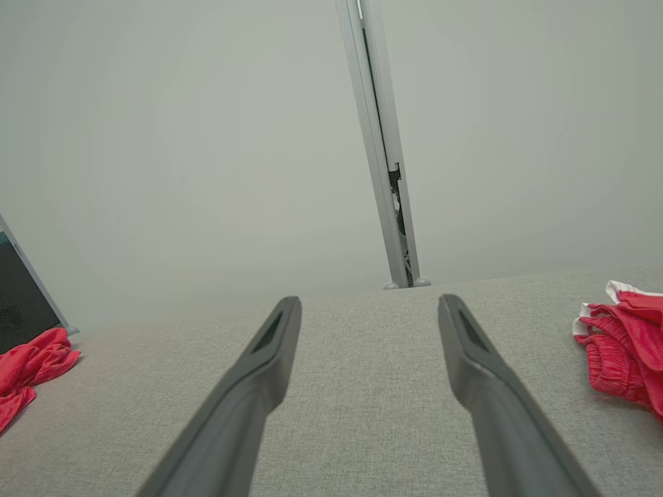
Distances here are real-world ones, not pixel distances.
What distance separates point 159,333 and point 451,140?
23.54 inches

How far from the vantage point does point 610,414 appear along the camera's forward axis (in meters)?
0.198

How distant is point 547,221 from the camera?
2.129ft

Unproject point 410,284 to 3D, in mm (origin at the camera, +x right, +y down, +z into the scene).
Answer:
(184, 84, 781)

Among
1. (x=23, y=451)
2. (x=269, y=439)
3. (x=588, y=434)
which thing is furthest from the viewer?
(x=23, y=451)

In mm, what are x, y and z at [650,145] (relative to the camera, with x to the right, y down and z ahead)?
(569, -187, 559)

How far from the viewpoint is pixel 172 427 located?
29.8cm

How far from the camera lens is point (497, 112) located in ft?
1.996

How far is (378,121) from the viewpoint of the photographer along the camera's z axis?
67.2cm

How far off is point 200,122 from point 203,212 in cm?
19.0

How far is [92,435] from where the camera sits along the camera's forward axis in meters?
0.316

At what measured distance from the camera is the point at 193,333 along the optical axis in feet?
1.587

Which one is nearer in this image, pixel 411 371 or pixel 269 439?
pixel 269 439

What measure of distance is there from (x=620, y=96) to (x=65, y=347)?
0.981 m

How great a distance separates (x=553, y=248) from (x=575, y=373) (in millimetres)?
512

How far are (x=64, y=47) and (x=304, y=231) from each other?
60.7cm

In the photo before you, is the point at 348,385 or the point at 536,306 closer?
the point at 348,385

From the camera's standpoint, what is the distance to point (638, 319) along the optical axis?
20.7 cm

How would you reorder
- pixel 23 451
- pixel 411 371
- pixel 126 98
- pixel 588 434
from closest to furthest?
pixel 588 434 < pixel 411 371 < pixel 23 451 < pixel 126 98

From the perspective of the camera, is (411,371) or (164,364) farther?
(164,364)

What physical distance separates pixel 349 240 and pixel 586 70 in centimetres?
52.8

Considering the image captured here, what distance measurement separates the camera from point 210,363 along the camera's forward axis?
0.382 meters

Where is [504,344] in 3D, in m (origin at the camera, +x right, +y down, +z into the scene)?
(0.156, 0.087, 0.289)
